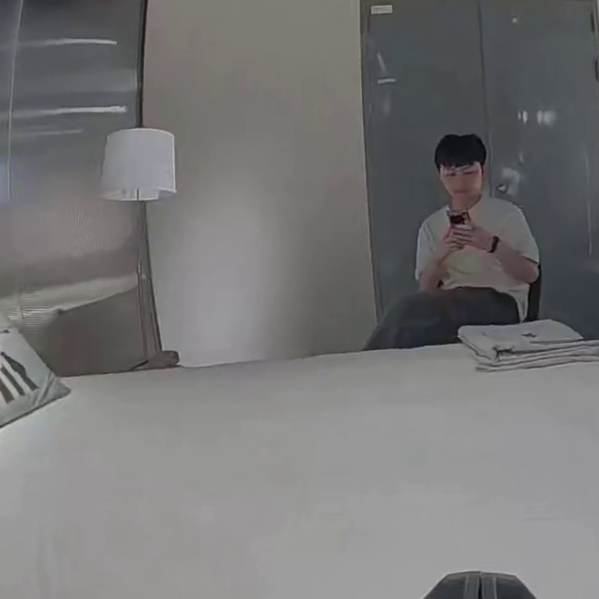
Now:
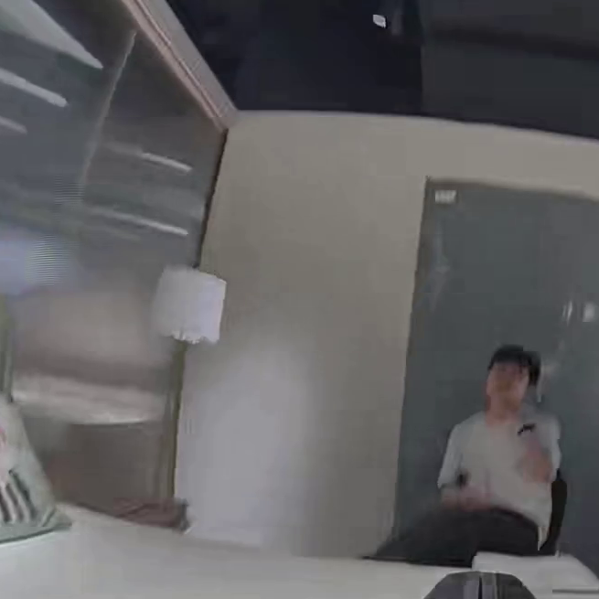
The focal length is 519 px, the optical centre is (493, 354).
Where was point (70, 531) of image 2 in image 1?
[70, 399]
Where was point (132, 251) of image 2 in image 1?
[74, 141]
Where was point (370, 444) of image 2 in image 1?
[344, 265]
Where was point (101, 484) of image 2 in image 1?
[92, 364]
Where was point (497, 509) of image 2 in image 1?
[475, 289]
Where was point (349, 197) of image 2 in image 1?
[283, 28]
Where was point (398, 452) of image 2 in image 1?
[372, 267]
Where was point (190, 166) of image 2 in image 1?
[116, 40]
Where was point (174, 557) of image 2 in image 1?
[174, 387]
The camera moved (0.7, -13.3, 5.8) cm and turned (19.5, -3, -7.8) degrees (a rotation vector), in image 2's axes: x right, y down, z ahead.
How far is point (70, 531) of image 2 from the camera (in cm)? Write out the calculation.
Same point in image 1: (70, 399)
Lens distortion: too large to triangulate
Depth ≈ 102.5 cm
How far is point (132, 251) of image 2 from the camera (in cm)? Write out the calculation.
Same point in image 1: (74, 141)
Lens distortion: too large to triangulate
Depth ≈ 215.5 cm
